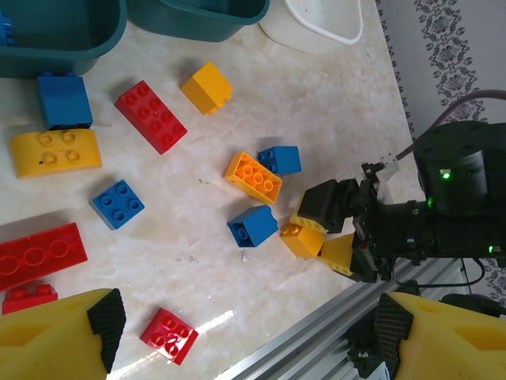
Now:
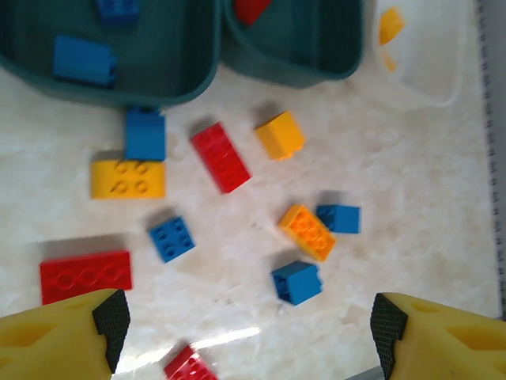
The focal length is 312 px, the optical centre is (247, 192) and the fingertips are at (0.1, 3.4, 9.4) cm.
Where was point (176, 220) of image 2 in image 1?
[119, 183]
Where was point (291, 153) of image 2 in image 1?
[222, 104]
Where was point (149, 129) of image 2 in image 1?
[67, 93]
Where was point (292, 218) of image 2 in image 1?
[236, 165]
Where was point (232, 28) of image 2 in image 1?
out of view
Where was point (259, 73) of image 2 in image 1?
[173, 28]
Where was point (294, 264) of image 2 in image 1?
[248, 210]
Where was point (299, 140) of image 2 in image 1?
[227, 90]
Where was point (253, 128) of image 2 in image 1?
[179, 86]
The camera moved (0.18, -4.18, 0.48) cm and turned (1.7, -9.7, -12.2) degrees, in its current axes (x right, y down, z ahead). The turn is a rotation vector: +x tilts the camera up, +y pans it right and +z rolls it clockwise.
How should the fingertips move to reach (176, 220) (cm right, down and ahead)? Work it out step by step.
Same point in image 1: (119, 183)
Lens distortion: small
Without the rotation = (119, 183) rotated by (-1.7, 9.7, 12.2) degrees = (180, 172)
Disparity in y = 172 - 220 = -48 px
Pixels from centre = 172 - 192 = -20 px
Depth = (focal length × move down - pixels from centre × move ahead) / disparity = (312 × (-4.18) - (-20) × 0.48) / (-48) = (-1304.16 - (-9.6)) / (-48) = -1294.56 / (-48) = 27.0 cm
Right of the camera = (x - centre x) × depth / focal length = (176 - 247) × 27.0 / 312 = -6.1 cm
Down from the camera = (y - centre y) × depth / focal length = (220 - 192) × 27.0 / 312 = 2.4 cm
From the fingertips = (right, down, depth) - fingertips = (-6.1, 2.4, 27.0) - (0.1, 3.4, 9.4) = (-6.2, -1.0, 17.6) cm
Is that point where the fingertips would close? no
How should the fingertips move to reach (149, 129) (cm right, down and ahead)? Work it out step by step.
Same point in image 1: (67, 93)
Lens distortion: small
Without the rotation = (67, 93) rotated by (-1.7, 9.7, 12.2) degrees = (154, 82)
Disparity in y = 82 - 129 = -47 px
Pixels from centre = 82 - 192 = -110 px
Depth = (focal length × move down - pixels from centre × move ahead) / disparity = (312 × (-4.18) - (-110) × 0.48) / (-47) = (-1304.16 - (-52.8)) / (-47) = -1251.36 / (-47) = 26.6 cm
Right of the camera = (x - centre x) × depth / focal length = (149 - 247) × 26.6 / 312 = -8.4 cm
Down from the camera = (y - centre y) × depth / focal length = (129 - 192) × 26.6 / 312 = -5.4 cm
From the fingertips = (right, down, depth) - fingertips = (-8.4, -5.4, 26.6) - (0.1, 3.4, 9.4) = (-8.5, -8.8, 17.2) cm
Is that point where the fingertips would close? no
